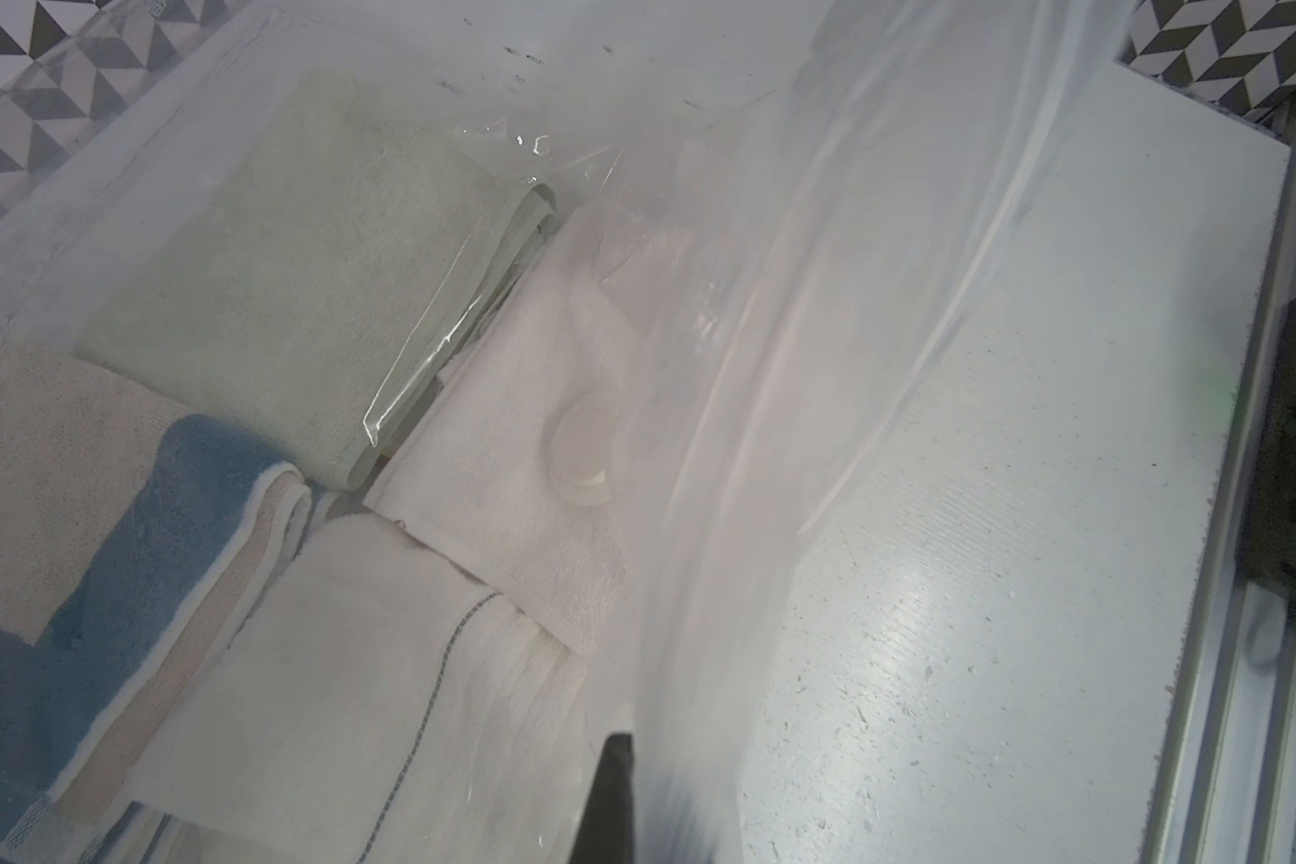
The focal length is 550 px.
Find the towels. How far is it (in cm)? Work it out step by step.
Position in the image: (305, 268)
Endpoints: (218, 416), (434, 119)
Apparent size = √((434 − 218)² + (416 − 119)²) = 367 px
Actual size ≈ 21.7 cm
Distance from the camera = focal length × actual size ÷ apparent size = 550 × 21.7 ÷ 367 = 32.5 cm
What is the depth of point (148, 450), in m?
0.279
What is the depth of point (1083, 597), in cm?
28.5
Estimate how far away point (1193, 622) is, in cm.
28.1
